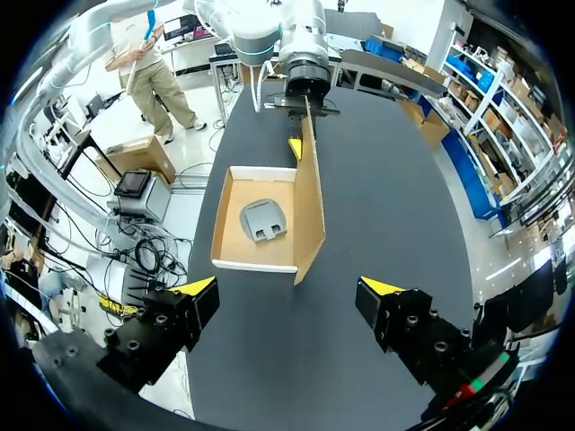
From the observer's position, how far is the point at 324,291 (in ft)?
1.014

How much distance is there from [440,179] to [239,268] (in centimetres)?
63.6

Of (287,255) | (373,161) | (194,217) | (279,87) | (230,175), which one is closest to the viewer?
(287,255)

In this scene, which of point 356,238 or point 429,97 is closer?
point 356,238

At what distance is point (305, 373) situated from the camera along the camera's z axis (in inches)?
9.42

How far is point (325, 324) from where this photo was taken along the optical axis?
0.926 feet

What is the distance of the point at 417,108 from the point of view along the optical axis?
5.022 ft

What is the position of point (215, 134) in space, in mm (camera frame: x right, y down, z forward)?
(-687, -754, 1537)

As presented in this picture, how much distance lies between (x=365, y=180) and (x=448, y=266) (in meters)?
0.316

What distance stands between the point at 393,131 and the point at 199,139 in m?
1.578

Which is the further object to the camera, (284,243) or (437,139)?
(437,139)

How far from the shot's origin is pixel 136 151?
2.898 feet

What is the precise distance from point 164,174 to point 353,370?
4.811ft

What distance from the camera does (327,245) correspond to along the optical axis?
34.8 cm

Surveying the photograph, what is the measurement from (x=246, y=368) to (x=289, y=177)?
0.381m

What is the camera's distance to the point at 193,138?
1507 mm

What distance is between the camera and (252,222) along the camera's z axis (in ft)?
1.121

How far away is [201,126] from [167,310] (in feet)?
6.354

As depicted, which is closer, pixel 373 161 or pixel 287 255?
pixel 287 255

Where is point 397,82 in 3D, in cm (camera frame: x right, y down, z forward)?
(119.1, -147.7, 144.0)

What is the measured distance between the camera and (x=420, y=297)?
0.212ft

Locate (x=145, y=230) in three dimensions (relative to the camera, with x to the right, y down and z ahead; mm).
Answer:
(-915, 91, 941)

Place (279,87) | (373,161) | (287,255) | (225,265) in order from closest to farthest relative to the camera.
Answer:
(225,265) → (287,255) → (373,161) → (279,87)
